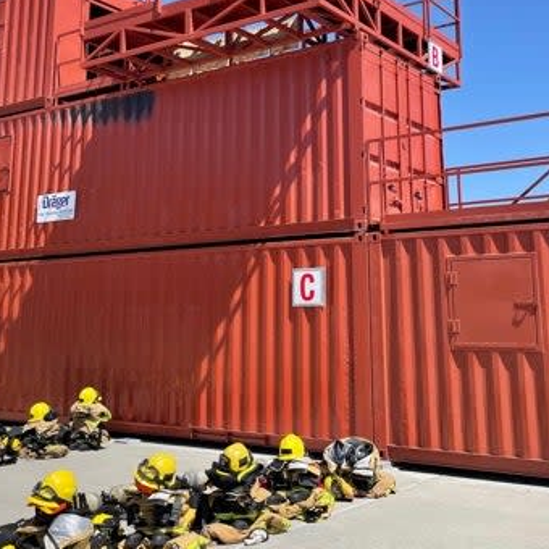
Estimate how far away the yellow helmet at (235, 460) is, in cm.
662.9
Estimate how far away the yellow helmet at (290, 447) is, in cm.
747.3
